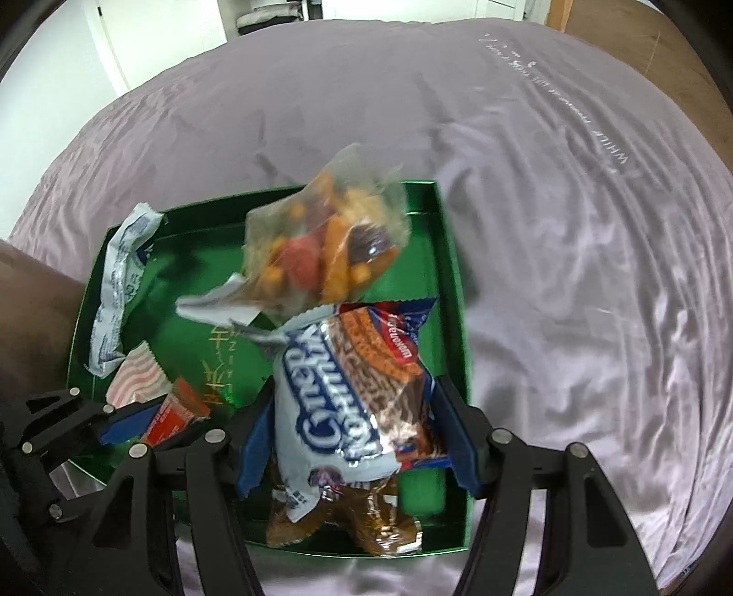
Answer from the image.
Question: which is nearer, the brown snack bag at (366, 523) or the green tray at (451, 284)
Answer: The brown snack bag

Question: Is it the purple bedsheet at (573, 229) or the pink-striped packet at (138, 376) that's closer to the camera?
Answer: The pink-striped packet

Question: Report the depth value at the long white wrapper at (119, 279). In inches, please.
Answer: 6.1 in

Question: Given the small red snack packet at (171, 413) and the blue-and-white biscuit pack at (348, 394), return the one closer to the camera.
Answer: The blue-and-white biscuit pack

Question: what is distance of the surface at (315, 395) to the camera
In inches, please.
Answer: 3.3 in

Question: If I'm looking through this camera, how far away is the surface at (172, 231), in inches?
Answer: 7.9 in

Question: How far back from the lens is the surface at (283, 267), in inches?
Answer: 4.6 in

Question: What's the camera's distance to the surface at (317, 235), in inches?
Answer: 4.6 in

